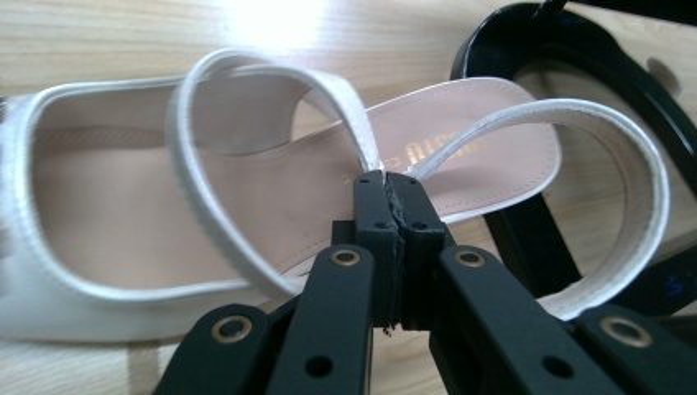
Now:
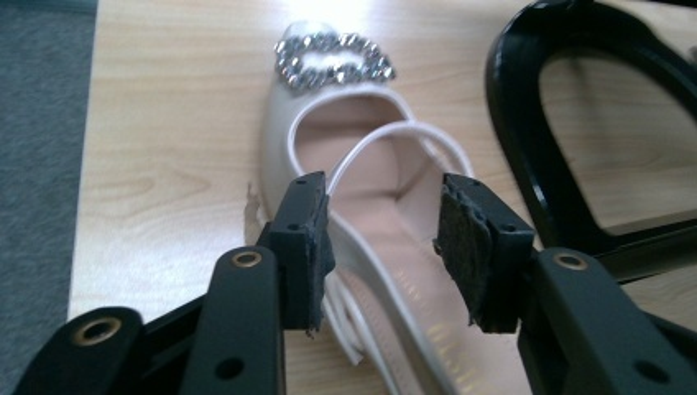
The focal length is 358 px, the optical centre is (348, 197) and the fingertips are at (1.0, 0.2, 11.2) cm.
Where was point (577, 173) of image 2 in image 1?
[553, 210]
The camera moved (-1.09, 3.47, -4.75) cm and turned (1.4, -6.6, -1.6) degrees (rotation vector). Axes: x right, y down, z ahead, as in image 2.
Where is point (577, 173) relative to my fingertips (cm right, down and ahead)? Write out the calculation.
Same point in image 1: (553, 210)
Lens distortion: small
Corrected for the turn = (553, 210) rotated by (-1.4, 6.6, 1.6) degrees = (612, 227)
Shift in y = 227 - 173 = 54 px
Pixels from centre = 227 - 197 = 30 px
Depth = (focal length × move down - pixels from centre × move ahead) / shift = (358 × 3.47 - 30 × (-4.75)) / 54 = (1242.26 - (-142.5)) / 54 = 1384.76 / 54 = 25.6 cm
Right of the camera = (x - centre x) × depth / focal length = (577 - 348) × 25.6 / 358 = 16.4 cm
Down from the camera = (y - centre y) × depth / focal length = (173 - 197) × 25.6 / 358 = -1.7 cm
Offset = (right, down, depth) - fingertips = (16.4, -1.7, 25.6) - (1.0, 0.2, 11.2) = (15.4, -1.9, 14.4) cm
Would the fingertips close on that exact spot? no
